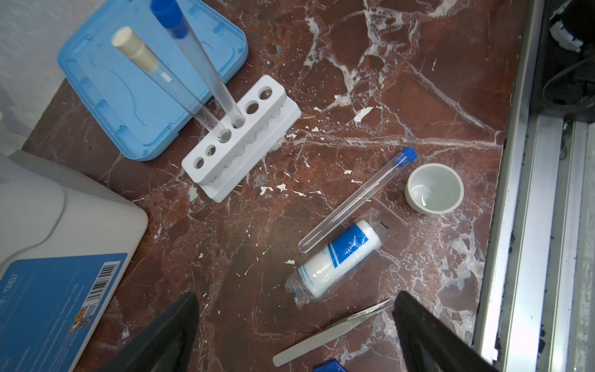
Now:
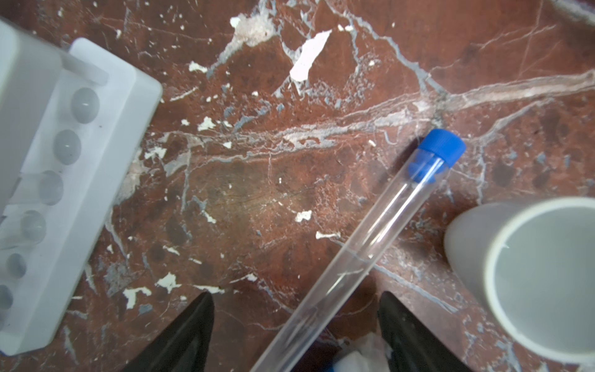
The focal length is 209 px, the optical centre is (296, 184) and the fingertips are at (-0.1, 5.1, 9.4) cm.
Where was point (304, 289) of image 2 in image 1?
[341, 201]
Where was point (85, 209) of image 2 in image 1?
[260, 149]
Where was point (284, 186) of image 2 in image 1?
[342, 158]
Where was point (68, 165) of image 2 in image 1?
[261, 131]
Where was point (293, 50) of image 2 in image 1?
[356, 110]
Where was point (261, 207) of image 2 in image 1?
[330, 165]
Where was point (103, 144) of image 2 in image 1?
[276, 127]
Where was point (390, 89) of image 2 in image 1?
[393, 131]
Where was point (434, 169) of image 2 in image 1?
[403, 160]
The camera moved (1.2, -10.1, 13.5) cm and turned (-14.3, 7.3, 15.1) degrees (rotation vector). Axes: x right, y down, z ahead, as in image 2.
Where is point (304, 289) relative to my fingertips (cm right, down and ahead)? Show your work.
Match in image 1: (341, 201)
Lens distortion: small
With the camera's turn undone = (341, 201) rotated by (14.3, -7.3, -15.1) degrees = (310, 140)
Shift in y = 140 - 289 = -149 px
Pixels from centre = 140 - 184 = -44 px
Depth = (focal length * move down - pixels from centre * move ahead) / shift = (209 * (-10.1) - (-44) * 13.5) / (-149) = (-2110.9 - (-594)) / (-149) = -1516.9 / (-149) = 10.2 cm
Right of the camera ≈ 0.4 cm
Down from the camera ≈ 4.8 cm
From the fingertips = (right, down, depth) - fingertips = (0.4, 4.8, 10.2) - (-0.1, 5.1, 9.4) = (0.5, -0.3, 0.8) cm
Is that point where the fingertips would close? maybe
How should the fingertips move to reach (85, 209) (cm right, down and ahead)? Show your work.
Match in image 1: (260, 149)
Lens distortion: small
With the camera's turn undone = (260, 149) rotated by (14.3, -7.3, -15.1) degrees = (212, 106)
Shift in x = 212 - 85 = 127 px
Pixels from centre = 212 - 296 = -84 px
Depth = (focal length * move right - pixels from centre * move ahead) / shift = (209 * 1.2 - (-84) * 13.5) / 127 = (250.8 - (-1134)) / 127 = 1384.8 / 127 = 10.9 cm
Right of the camera = (x - centre x) * depth / focal length = (85 - 296) * 10.9 / 209 = -11.0 cm
Down from the camera = (y - centre y) * depth / focal length = (209 - 184) * 10.9 / 209 = 1.3 cm
From the fingertips = (right, down, depth) - fingertips = (-11.0, 1.3, 10.9) - (-0.1, 5.1, 9.4) = (-10.9, -3.8, 1.5) cm
Is that point where the fingertips would close? no
